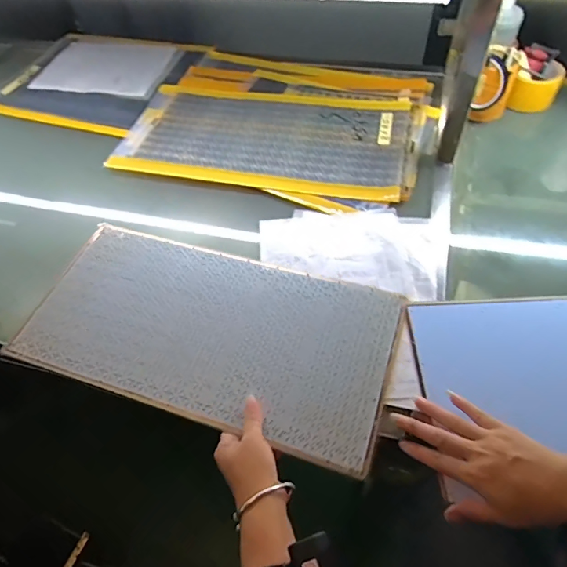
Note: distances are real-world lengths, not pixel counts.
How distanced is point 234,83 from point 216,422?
75.4 cm

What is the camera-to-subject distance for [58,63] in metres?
1.016

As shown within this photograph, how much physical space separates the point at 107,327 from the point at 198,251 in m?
0.176

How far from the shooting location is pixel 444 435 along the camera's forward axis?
0.473 metres

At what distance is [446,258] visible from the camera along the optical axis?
0.665 metres

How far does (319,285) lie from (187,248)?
0.217 metres

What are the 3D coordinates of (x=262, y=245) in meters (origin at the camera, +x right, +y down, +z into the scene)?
(-0.033, -0.060, 0.683)

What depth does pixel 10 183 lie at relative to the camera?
4.106 ft

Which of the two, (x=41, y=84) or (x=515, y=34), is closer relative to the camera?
(x=515, y=34)

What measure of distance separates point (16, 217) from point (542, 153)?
1.228 meters

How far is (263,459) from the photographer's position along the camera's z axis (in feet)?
1.532

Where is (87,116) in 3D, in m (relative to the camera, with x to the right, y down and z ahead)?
(-0.425, -0.361, 0.943)

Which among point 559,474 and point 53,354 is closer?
point 559,474

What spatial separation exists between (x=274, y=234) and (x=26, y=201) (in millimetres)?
853

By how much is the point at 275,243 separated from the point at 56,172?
911 mm

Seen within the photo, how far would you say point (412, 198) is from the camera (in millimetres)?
731

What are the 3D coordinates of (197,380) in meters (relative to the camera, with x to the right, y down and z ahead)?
(-0.109, 0.123, 0.547)

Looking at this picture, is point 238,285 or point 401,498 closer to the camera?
point 401,498

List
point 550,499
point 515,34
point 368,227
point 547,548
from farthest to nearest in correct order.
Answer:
point 515,34 > point 368,227 > point 547,548 > point 550,499

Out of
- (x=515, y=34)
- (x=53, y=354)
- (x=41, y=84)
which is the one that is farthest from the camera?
(x=41, y=84)

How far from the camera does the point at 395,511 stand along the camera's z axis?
0.530 metres

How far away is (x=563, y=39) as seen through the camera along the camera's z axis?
867 mm

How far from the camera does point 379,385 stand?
53.4 cm
